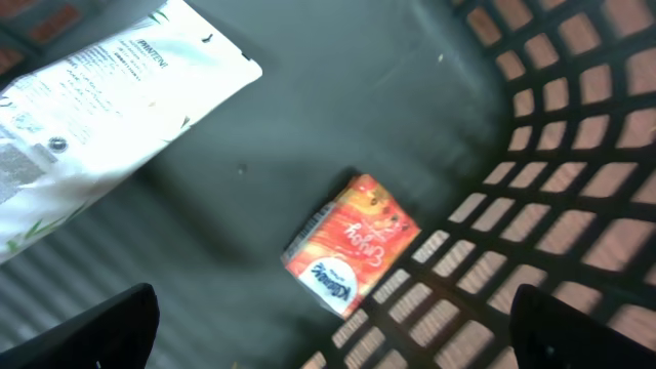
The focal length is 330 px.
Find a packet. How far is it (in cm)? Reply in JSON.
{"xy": [346, 246], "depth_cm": 20.3}
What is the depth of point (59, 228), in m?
0.188
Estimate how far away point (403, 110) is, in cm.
23.0
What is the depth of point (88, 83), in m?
0.157
